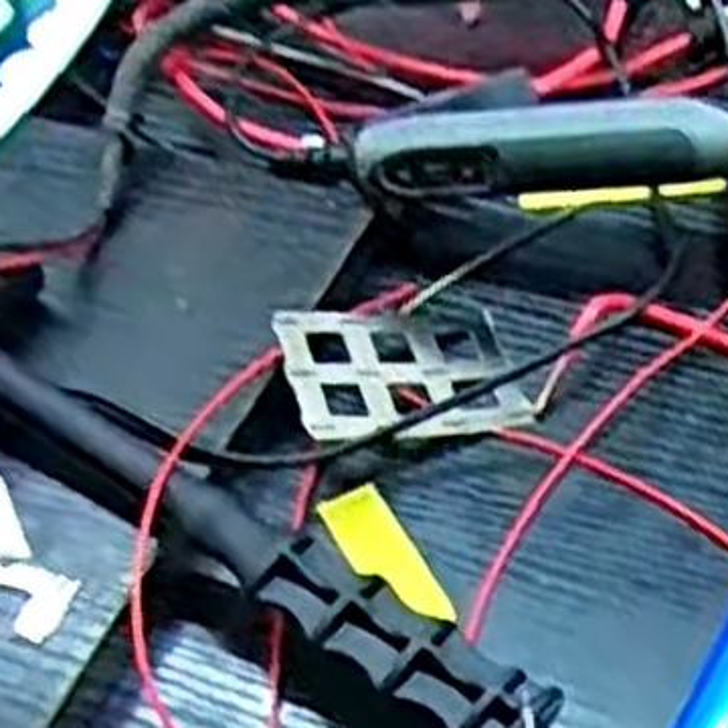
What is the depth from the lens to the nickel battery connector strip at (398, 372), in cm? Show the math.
Edge pixels: (288, 385), (521, 387)
Physical size across the view ≈ 6.3 cm
Apparent size = √((521 - 288)² + (387 - 385)²) = 233 px
Focal length ≈ 1540 px
Depth = focal length × physical size / apparent size = 1540 × 6.3 / 233 = 41.6 cm
